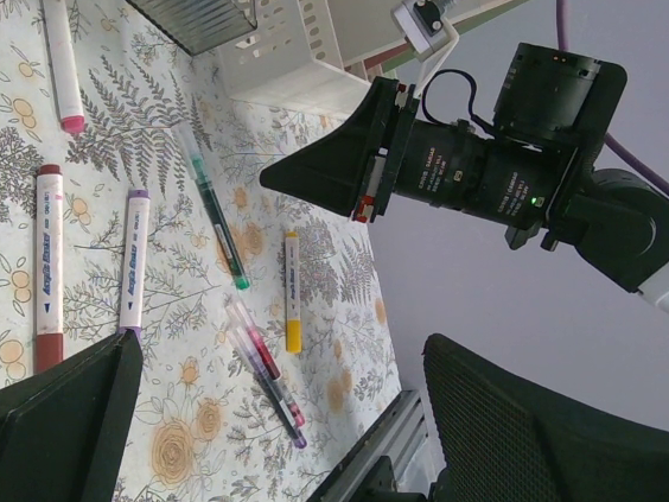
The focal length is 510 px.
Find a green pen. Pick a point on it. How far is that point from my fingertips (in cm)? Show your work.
Where the fingertips would meet: pixel (278, 339), depth: about 14.9 cm
Green pen: pixel (184, 133), depth: about 40.5 cm
Forward = object depth - fingertip depth = 40.5 - 14.9 = 25.6 cm
Right of the fingertips: about -7.8 cm
Down from the fingertips: about -13.1 cm
Distance = sqrt(forward^2 + right^2 + down^2) = sqrt(25.6^2 + (-7.8)^2 + (-13.1)^2) = 29.8 cm
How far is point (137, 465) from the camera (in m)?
0.300
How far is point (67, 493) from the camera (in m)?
0.100
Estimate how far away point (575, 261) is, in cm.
71.4
